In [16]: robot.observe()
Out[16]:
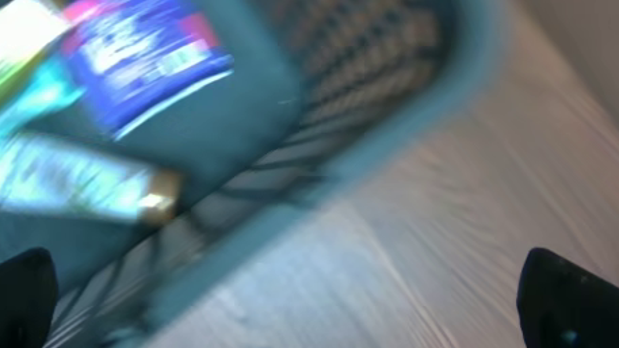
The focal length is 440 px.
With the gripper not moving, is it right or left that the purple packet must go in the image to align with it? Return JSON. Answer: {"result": "right"}
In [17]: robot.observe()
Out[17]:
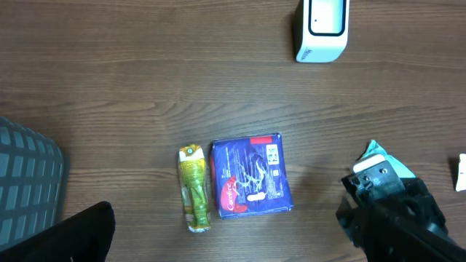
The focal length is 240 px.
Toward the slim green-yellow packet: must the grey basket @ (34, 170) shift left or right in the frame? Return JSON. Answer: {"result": "right"}
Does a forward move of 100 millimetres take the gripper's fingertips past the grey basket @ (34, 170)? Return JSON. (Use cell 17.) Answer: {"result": false}
